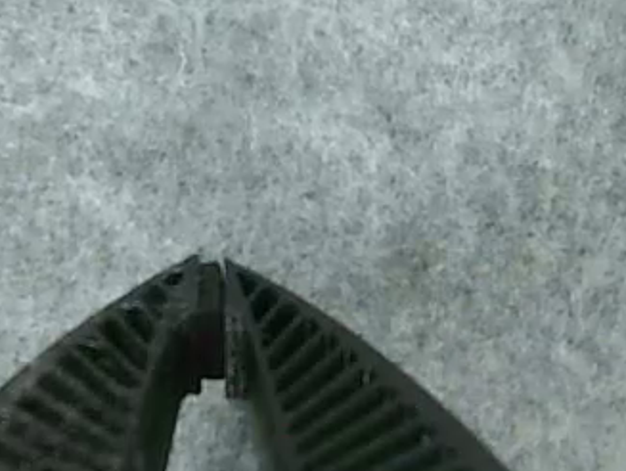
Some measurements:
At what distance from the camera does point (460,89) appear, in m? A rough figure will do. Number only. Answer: 0.15
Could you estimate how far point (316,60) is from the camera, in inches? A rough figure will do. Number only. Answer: 6
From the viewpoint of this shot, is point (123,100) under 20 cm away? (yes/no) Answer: Yes
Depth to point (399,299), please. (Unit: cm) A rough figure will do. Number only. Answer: 15
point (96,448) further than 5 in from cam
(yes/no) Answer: No
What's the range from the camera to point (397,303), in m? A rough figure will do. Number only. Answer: 0.15
